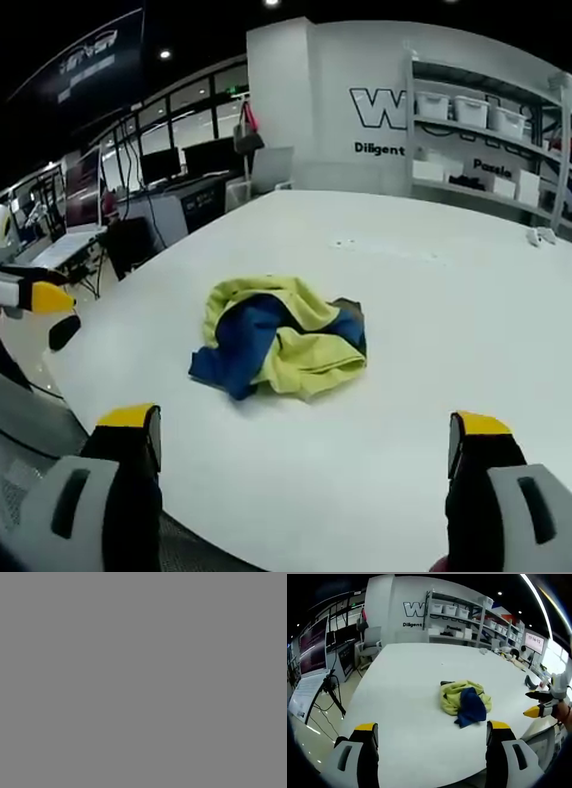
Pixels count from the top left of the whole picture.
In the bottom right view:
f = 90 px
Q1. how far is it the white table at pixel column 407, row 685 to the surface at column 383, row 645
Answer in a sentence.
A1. The real-world distance between the white table at pixel column 407, row 685 and the surface at column 383, row 645 is approximately 2.38 metres.

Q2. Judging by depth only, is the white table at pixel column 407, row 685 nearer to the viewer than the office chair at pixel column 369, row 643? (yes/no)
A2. yes

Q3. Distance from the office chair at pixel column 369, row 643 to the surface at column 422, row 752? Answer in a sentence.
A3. The surface at column 422, row 752 and the office chair at pixel column 369, row 643 are 2.30 metres apart.

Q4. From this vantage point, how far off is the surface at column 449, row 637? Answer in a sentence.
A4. The surface at column 449, row 637 sits 2.10 metres from the camera.

